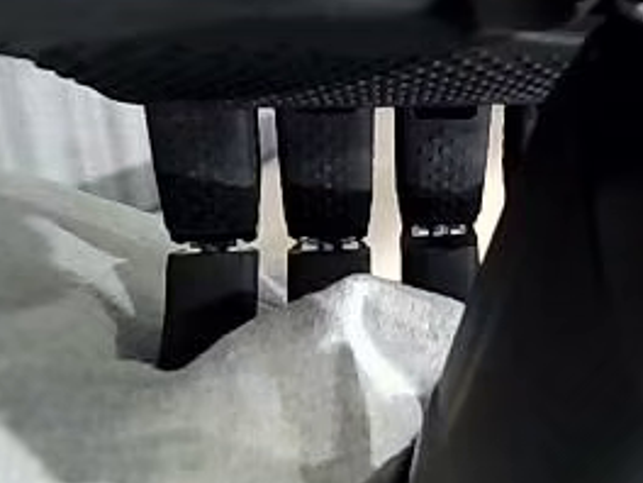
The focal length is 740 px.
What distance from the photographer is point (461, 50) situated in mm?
76

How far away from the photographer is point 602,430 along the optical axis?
5.5cm

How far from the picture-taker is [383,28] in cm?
6.6

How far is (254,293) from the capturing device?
0.135 metres

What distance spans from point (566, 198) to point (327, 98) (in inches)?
1.84

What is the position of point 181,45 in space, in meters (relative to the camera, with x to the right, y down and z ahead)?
(-0.014, -0.020, 0.074)

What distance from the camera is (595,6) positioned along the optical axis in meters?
0.061

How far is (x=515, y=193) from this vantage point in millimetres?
64

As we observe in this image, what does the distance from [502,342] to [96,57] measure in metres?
0.051

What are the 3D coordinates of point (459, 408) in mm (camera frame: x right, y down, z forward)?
(13, 16, 71)

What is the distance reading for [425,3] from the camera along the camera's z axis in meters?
0.061

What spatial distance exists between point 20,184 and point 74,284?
0.029m

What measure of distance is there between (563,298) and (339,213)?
0.086m

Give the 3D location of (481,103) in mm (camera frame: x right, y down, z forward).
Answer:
(22, -19, 97)

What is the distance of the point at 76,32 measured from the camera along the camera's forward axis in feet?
0.232

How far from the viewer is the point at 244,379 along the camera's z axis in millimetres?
103

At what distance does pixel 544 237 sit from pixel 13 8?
0.162ft

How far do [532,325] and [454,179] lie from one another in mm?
79
